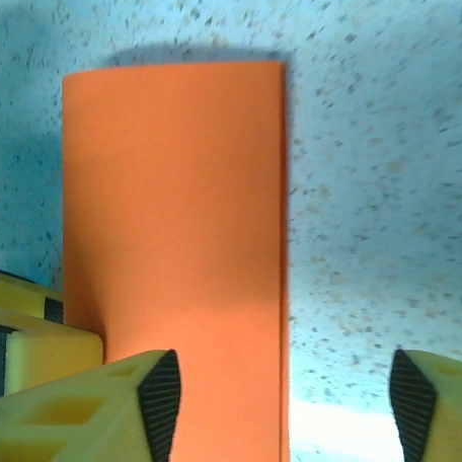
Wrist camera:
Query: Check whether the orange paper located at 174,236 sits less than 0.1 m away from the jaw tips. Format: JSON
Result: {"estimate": true}
